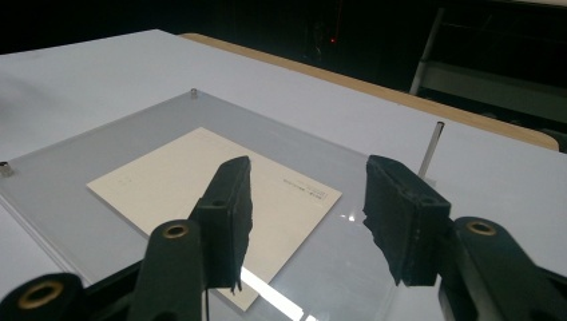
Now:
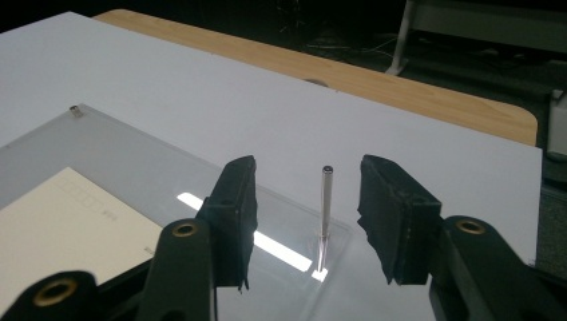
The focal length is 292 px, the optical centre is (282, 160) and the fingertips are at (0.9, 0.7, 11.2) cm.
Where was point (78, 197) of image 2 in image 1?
[216, 146]
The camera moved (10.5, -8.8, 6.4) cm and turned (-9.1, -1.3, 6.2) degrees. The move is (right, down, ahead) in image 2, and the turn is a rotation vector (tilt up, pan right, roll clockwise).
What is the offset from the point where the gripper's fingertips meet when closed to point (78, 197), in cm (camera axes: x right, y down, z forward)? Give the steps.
Match in image 1: (216, 146)
Lens distortion: small
With the camera's turn undone = (216, 146) rotated by (9.1, 1.3, -6.2) degrees = (218, 106)
Disparity in x = 218 − 78 = 140 px
Pixels from centre = 218 − 282 = -64 px
Depth = (focal length × move right − pixels from centre × move ahead) ÷ disparity = (292 × 10.5 − (-64) × 6.4) ÷ 140 = (3066 − (-409.6)) ÷ 140 = 3475.6 ÷ 140 = 24.8 cm
Right of the camera ≈ -17.6 cm
Down from the camera ≈ 3.2 cm
From the fingertips = (right, down, depth) − fingertips = (-17.6, 3.2, 24.8) − (0.9, 0.7, 11.2) = (-18.5, 2.5, 13.6) cm
Between the fingers? no
